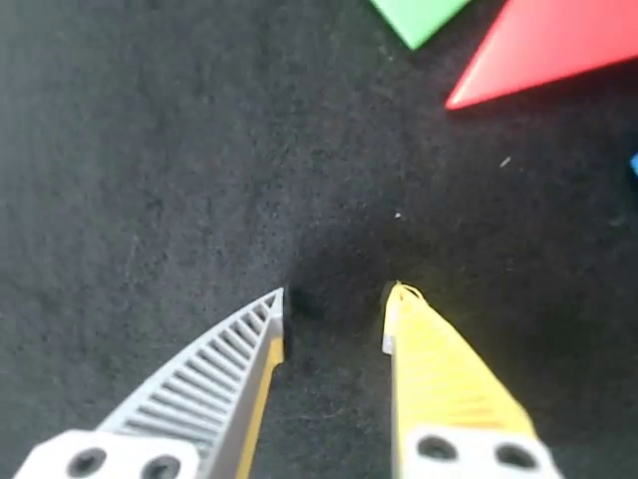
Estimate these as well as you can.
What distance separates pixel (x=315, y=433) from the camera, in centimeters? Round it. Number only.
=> 15
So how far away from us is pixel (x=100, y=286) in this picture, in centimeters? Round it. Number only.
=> 15
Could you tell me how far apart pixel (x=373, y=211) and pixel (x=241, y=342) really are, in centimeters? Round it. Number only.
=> 5
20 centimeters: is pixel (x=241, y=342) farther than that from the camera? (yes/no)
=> no
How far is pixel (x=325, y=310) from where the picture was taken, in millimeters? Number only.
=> 141
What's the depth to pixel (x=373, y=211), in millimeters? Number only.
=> 131
